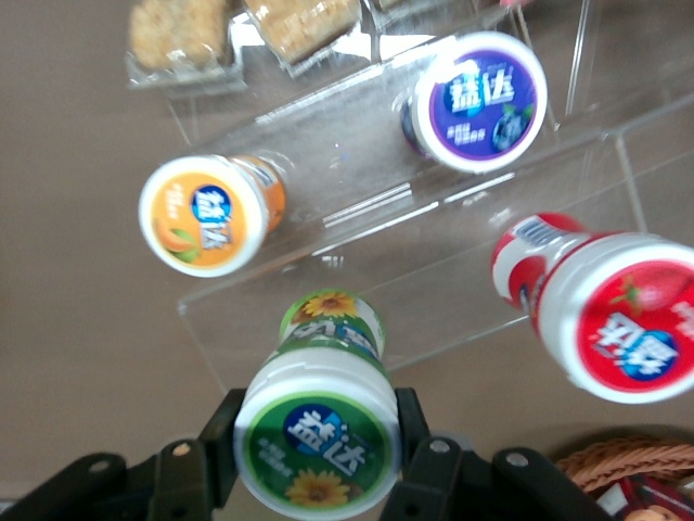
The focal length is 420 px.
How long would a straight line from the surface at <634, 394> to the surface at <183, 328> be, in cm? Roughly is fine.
35
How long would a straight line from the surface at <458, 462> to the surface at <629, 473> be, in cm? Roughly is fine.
35
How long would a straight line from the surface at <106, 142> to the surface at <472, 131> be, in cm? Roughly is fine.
31
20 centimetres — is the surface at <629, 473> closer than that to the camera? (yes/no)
No
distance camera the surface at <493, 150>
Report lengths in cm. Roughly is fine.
18
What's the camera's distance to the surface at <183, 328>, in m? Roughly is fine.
0.38
